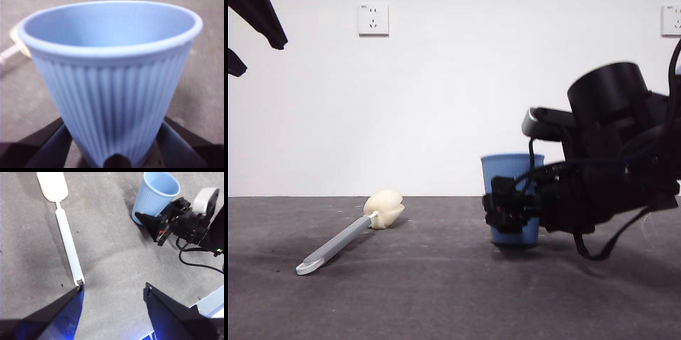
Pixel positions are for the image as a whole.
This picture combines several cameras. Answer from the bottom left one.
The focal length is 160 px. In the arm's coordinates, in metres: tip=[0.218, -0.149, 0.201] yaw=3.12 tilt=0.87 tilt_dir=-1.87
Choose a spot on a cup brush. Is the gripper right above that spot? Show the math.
Cup brush: pixel (66, 238)
Where the gripper would land: (82, 319)
Error right in the image ≈ -0.047 m
Error up in the image ≈ 0.146 m
Image right, in the arm's axes = (cos(yaw), sin(yaw)) = (cos(3.12), sin(3.12)) = (-1.000, 0.022)
Image up, in the arm's axes = (-sin(yaw), cos(yaw)) = (-0.022, -1.000)
Move = error right × image right + error up × image up = -0.047 × (-1.000, 0.022) + 0.146 × (-0.022, -1.000) = (0.044, -0.147) m
Goal = tip + move = (0.218, -0.149) + (0.044, -0.147) = (0.262, -0.296) m
Length of the move = √(0.044² + (-0.147)²) = 0.153 m
Lined up (within 0.02 m)? 0.153 ≥ 0.02, so no
